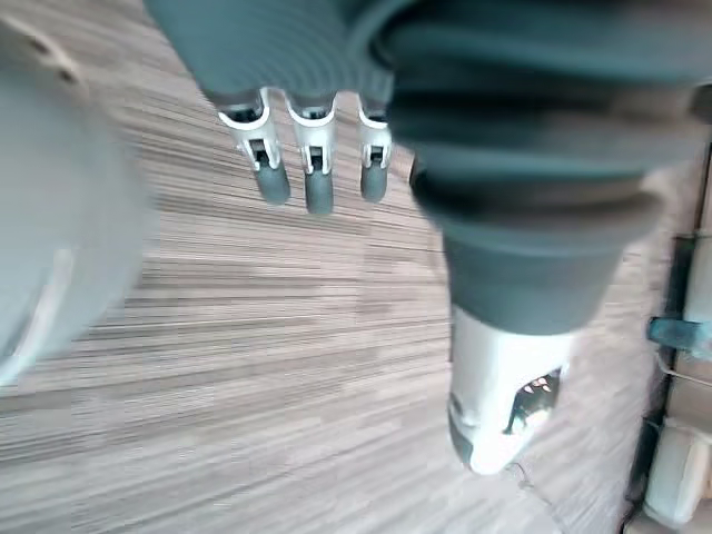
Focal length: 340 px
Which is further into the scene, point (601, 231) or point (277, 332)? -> Point (277, 332), by depth.
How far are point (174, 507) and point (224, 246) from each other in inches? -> I'd say 17.5 inches.
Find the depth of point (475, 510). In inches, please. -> Close to 46.1 inches.
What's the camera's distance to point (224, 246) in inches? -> Around 21.9 inches.
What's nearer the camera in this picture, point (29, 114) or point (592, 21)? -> Point (592, 21) is in front.
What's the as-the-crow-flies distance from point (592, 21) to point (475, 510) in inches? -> My estimate is 56.7 inches.
